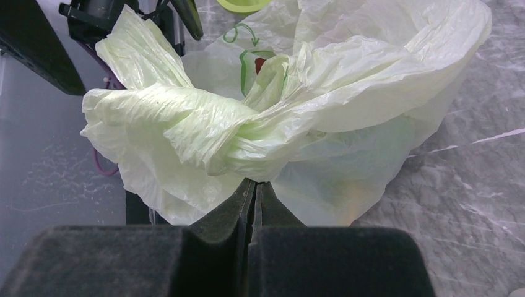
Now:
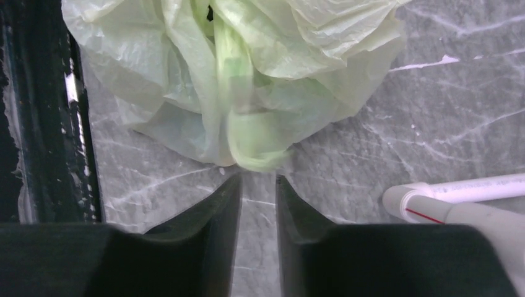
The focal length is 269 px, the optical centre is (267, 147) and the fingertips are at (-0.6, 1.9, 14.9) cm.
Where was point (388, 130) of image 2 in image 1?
[500, 211]
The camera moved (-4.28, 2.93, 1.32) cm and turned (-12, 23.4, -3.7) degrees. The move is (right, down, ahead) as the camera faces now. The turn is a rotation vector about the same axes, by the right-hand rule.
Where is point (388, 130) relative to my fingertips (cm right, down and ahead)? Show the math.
Match in image 1: (500, 211)
Lens distortion: small
Corrected for the turn = (500, 211) rotated by (12, -23.4, 3.7) degrees = (347, 154)
Shift in x = 347 - 388 = -41 px
Pixels from centre = 347 - 267 = 80 px
Depth = (focal length * move right - pixels from centre * move ahead) / shift = (269 * (-4.28) - 80 * 1.32) / (-41) = (-1151.32 - 105.6) / (-41) = -1256.92 / (-41) = 30.7 cm
Right of the camera = (x - centre x) * depth / focal length = (388 - 267) * 30.7 / 269 = 13.8 cm
Down from the camera = (y - centre y) * depth / focal length = (130 - 147) * 30.7 / 269 = -1.9 cm
Offset = (right, down, depth) - fingertips = (13.8, -1.9, 30.7) - (-0.6, 1.9, 14.9) = (14.4, -3.8, 15.8) cm
Between the fingers? no
